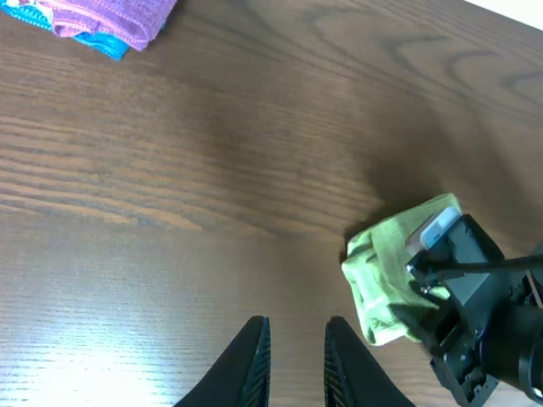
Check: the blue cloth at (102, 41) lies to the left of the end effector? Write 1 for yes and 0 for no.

1

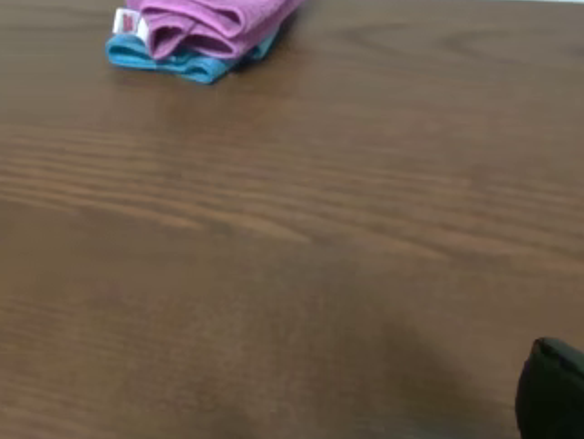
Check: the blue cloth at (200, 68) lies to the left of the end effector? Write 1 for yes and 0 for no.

1

